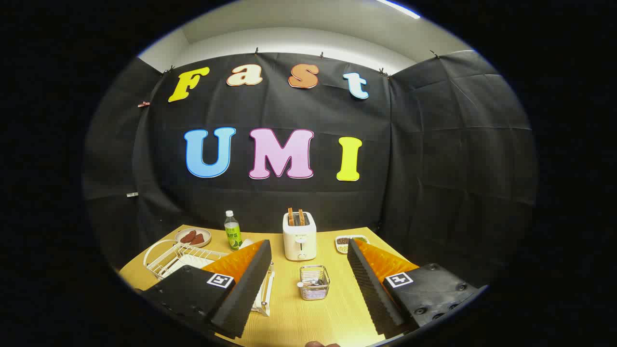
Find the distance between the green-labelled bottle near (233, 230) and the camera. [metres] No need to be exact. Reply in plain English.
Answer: Measured from the camera, the green-labelled bottle near (233, 230) is 0.52 metres away.
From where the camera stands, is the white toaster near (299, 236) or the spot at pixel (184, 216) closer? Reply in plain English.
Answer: Of the spot at pixel (184, 216) and the white toaster near (299, 236), the one nearer the lens is the white toaster near (299, 236).
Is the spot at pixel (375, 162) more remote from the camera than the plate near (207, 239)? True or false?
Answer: True.
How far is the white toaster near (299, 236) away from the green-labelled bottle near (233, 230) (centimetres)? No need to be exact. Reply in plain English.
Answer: The green-labelled bottle near (233, 230) lies at a distance from the white toaster near (299, 236) of about 26 centimetres.
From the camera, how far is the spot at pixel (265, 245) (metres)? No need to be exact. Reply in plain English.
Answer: The spot at pixel (265, 245) is at a depth of 0.13 metres.
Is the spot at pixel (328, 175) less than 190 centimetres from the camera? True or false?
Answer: True.
